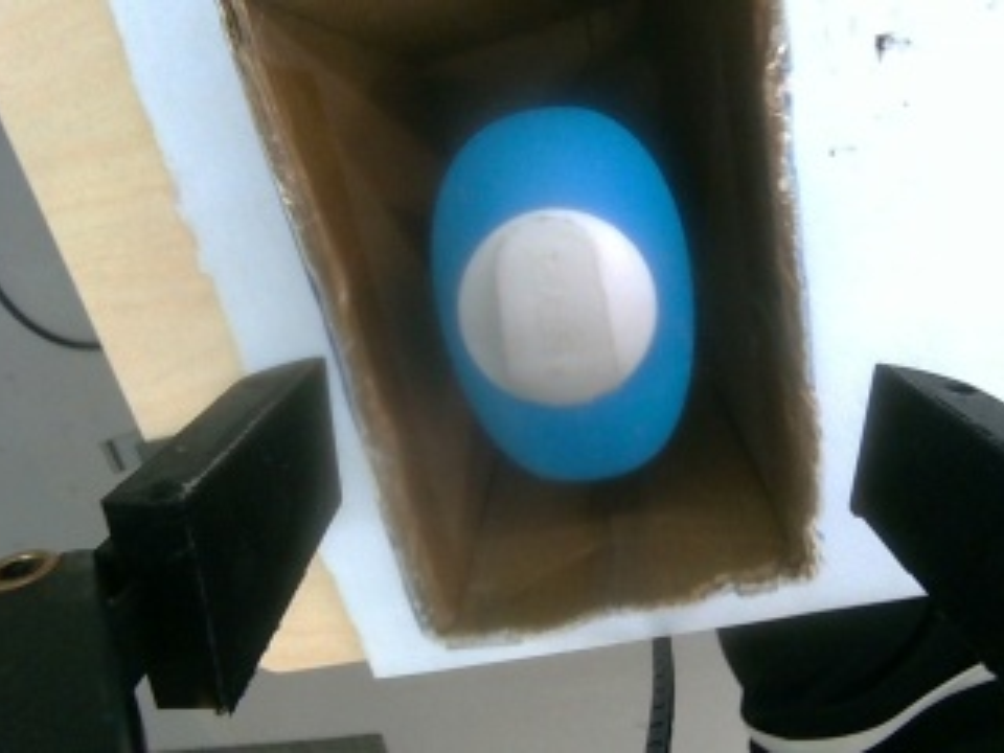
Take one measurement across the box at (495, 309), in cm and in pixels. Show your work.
True size ≈ 9.7 cm
Edge pixels: (329, 324), (798, 283)
Size in pixels = √((798 - 329)² + (324 - 283)²) = 471 px
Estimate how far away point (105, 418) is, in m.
1.102
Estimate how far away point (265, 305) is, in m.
0.324
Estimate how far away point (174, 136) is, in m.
0.303
